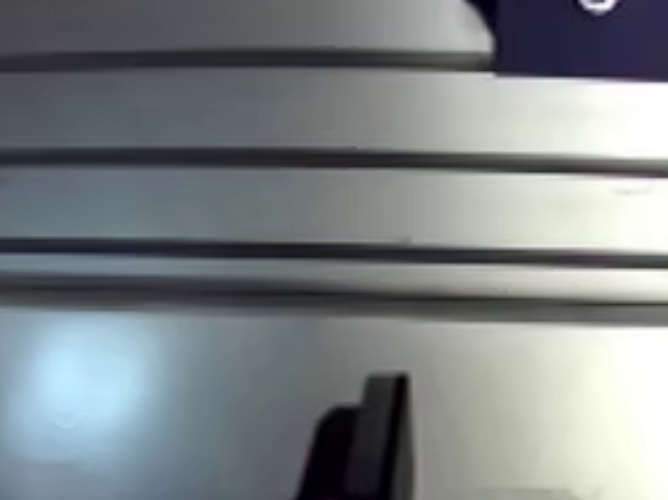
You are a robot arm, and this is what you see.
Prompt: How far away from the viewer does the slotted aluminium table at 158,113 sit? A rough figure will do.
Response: about 49 centimetres

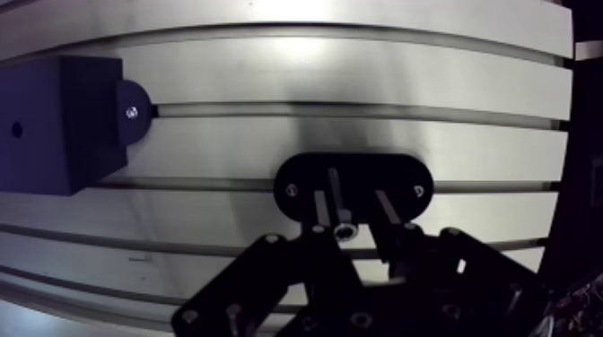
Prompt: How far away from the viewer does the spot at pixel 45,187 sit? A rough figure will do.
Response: about 16 centimetres

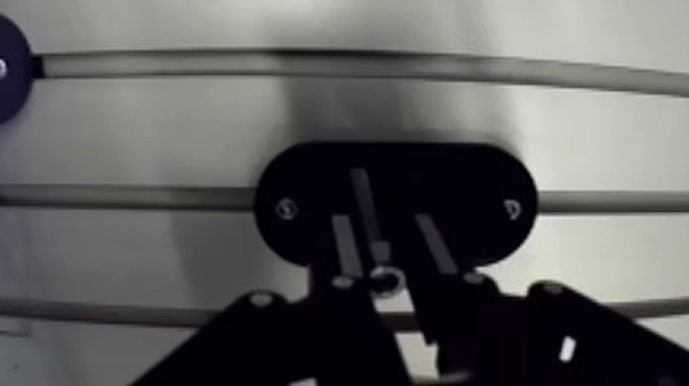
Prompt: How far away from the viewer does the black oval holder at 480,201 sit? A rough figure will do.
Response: about 21 centimetres

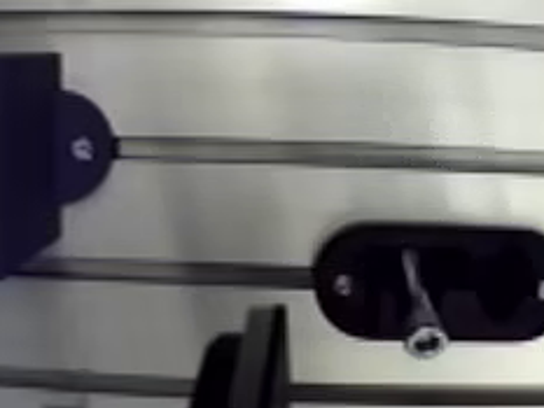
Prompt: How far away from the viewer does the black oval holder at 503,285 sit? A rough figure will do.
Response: about 33 centimetres

